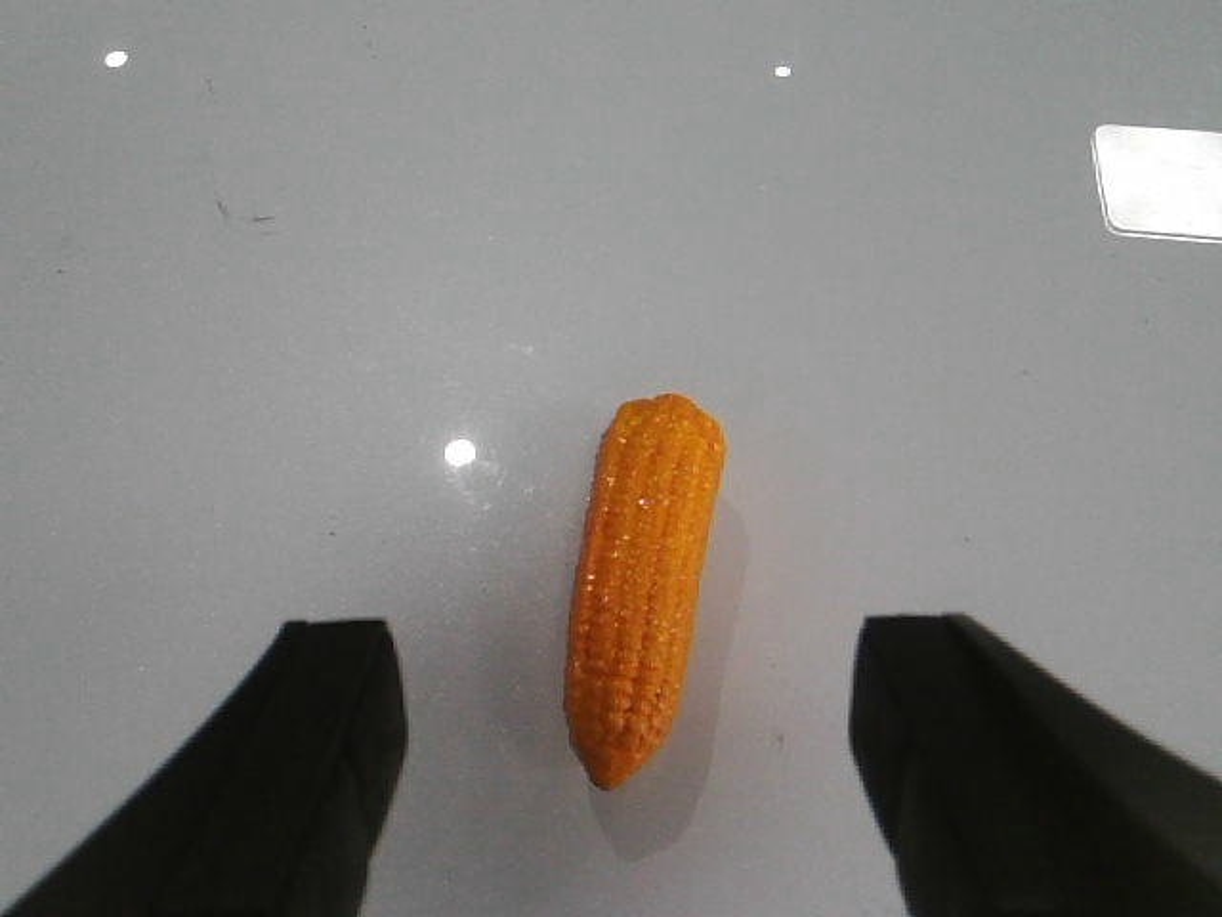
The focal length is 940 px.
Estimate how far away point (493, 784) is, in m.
0.313
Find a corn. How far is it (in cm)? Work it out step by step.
Location: (663, 447)
Endpoints: (602, 788), (671, 395)
Apparent size = sqrt((671 - 602)^2 + (788 - 395)^2) = 399 px
Real size: about 13.6 cm
Distance = focal length * real size / apparent size = 940 * 13.6 / 399 = 32.0 cm
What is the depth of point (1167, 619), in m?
0.336
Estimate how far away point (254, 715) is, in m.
0.091
